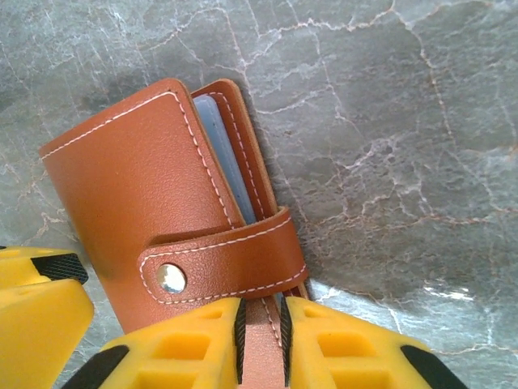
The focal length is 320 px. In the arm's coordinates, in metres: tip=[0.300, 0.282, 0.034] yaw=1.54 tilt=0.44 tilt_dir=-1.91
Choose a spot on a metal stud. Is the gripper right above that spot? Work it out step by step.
Metal stud: at (172, 278)
Going straight down, the gripper lands at: (264, 309)
Gap right in the picture: about -0.026 m
Gap up in the picture: about 0.008 m
Picture right, in the arm's axes = (cos(yaw), sin(yaw)) = (cos(1.54), sin(1.54)) = (0.031, 1.000)
Picture up, in the arm's axes = (-sin(yaw), cos(yaw)) = (-1.000, 0.031)
Move = gap right * picture right + gap up * picture up = -0.026 * (0.031, 1.000) + 0.008 * (-1.000, 0.031) = (-0.009, -0.026) m
Target = tip + move = (0.300, 0.282) + (-0.009, -0.026) = (0.291, 0.256) m
Length of the move = sqrt((-0.009)^2 + (-0.026)^2) = 0.028 m
Lined up (within 0.02 m)? 0.028 >= 0.02, so no
